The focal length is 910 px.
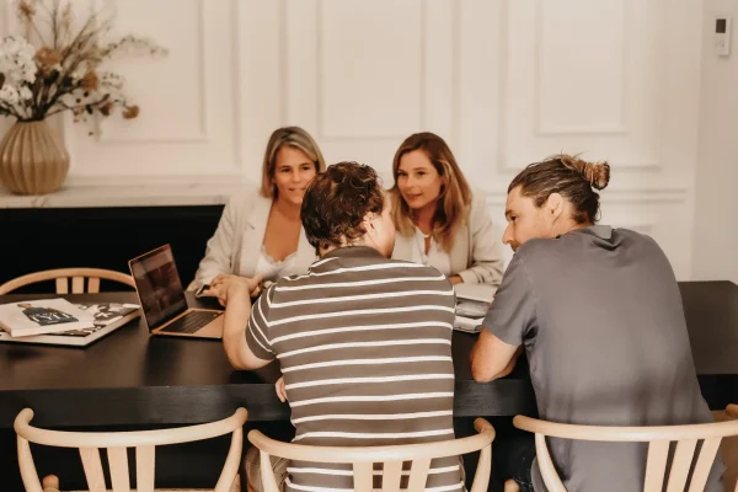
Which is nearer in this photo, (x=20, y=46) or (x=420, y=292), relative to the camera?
(x=420, y=292)

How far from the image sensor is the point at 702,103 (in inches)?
152

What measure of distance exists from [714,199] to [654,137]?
415 millimetres

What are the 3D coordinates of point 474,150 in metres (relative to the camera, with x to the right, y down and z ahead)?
(0.45, -0.41, 3.91)

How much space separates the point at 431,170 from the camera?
3076 millimetres

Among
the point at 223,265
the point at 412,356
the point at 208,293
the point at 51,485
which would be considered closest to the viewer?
the point at 412,356

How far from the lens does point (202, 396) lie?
191 cm

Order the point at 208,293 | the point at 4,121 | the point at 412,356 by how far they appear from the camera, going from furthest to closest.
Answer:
the point at 4,121, the point at 208,293, the point at 412,356

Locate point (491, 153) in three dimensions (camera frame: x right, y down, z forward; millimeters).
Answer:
(525, -399, 3920)

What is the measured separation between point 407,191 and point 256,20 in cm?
118

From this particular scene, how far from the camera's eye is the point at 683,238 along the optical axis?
403cm

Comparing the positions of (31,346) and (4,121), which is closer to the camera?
(31,346)

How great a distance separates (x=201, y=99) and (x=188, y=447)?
186 cm

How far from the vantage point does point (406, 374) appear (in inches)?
66.8

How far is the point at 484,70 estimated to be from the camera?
3.86 m

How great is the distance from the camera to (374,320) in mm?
1711

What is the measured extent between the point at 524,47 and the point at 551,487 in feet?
8.10

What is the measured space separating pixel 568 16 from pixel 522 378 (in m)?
2.33

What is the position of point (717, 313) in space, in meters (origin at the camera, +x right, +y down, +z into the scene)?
(0.93, 0.18, 2.43)

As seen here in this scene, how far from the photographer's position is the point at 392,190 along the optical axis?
3170 mm

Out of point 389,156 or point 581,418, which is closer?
point 581,418

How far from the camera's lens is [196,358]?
209 centimetres

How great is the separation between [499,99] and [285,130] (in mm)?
1166
